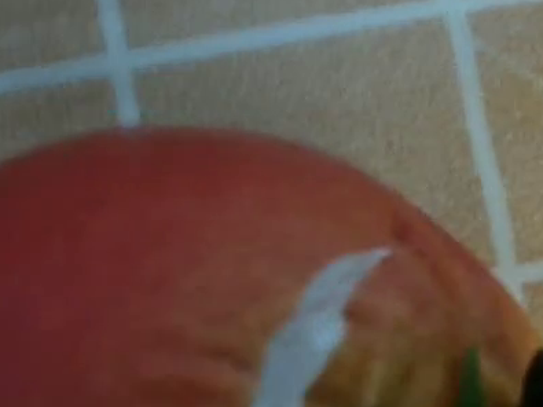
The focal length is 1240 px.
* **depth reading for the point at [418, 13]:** 7.3 inches
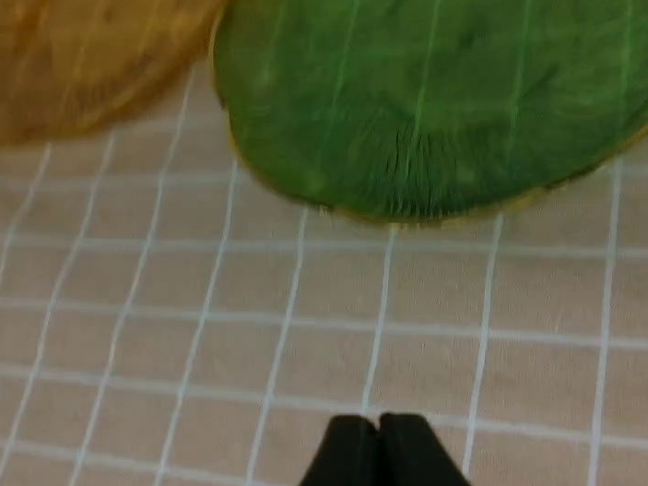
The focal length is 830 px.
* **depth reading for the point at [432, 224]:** 14.0 inches
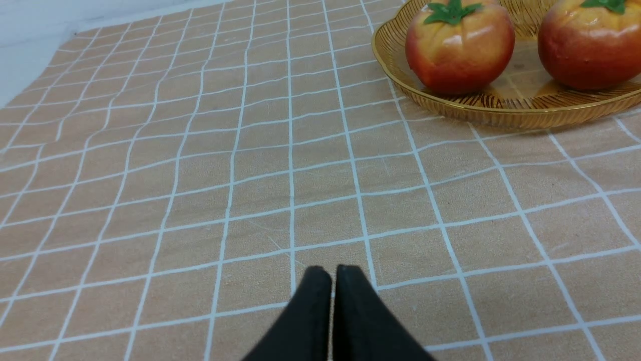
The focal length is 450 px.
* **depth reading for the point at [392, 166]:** 13.4 inches
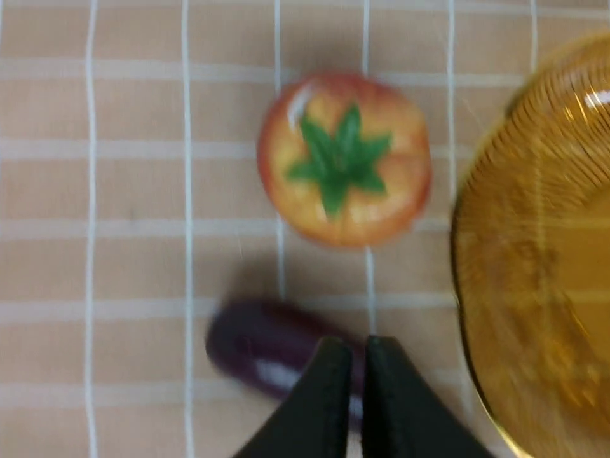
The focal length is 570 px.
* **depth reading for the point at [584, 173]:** 11.9 inches
